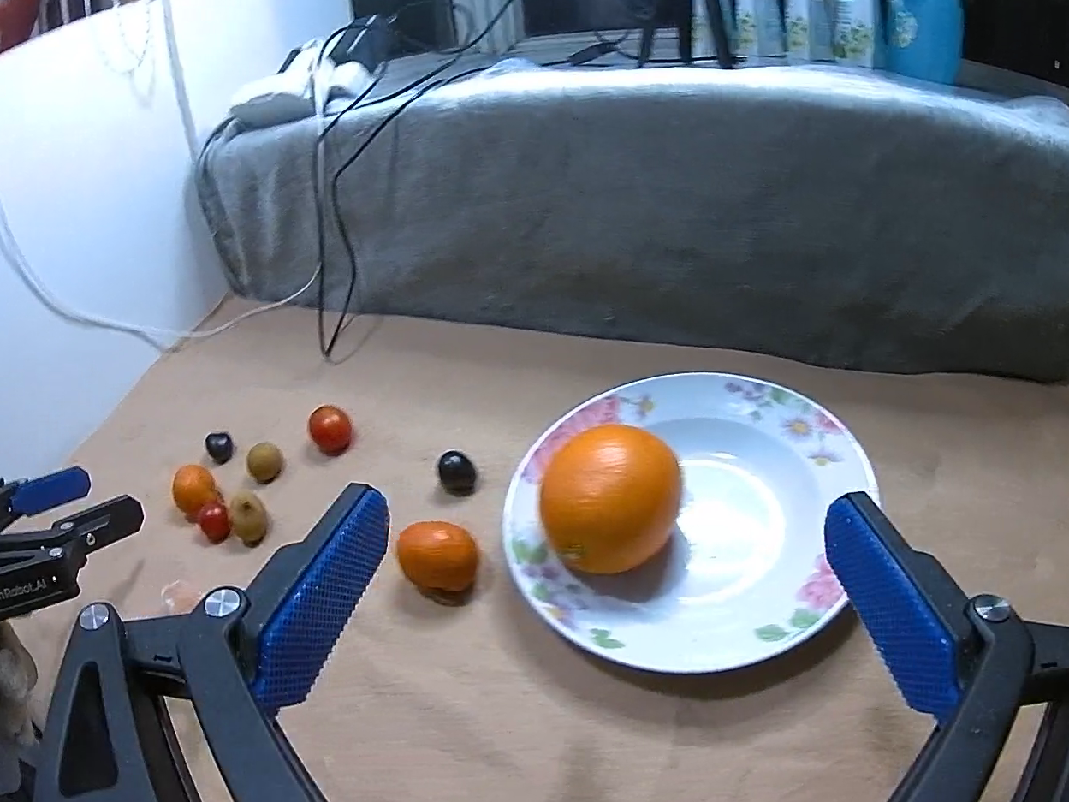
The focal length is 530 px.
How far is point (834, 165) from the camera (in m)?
0.276
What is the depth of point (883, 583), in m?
0.077
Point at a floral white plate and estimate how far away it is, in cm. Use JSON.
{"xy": [743, 585], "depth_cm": 21.6}
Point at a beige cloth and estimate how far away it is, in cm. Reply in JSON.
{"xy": [510, 774], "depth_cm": 15.3}
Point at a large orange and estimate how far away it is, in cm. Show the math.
Pixel: (609, 488)
Edges: (539, 499), (680, 499)
Span in the image = 680 - 539 = 141 px
Physical span ≈ 6.0 cm
Distance = focal length · physical span / span in the image = 530 · 6.0 / 141 = 22.6 cm
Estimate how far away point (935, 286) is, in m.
0.291
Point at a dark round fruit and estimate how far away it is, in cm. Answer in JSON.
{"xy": [458, 476], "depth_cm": 28.1}
